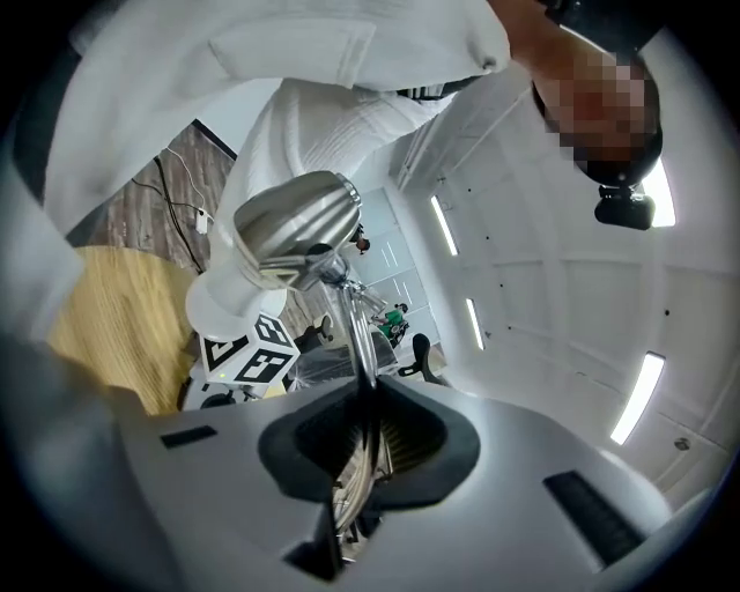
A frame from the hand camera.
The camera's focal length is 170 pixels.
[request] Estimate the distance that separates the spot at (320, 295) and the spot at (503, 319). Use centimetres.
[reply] About 445.0 cm
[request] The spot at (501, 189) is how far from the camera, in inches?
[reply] About 95.8 in
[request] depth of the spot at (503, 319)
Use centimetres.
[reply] About 359.4 cm
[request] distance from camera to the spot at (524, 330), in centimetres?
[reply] About 302.2 cm
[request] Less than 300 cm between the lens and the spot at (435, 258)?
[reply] Nope
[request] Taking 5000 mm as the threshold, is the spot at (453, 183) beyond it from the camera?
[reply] Nope
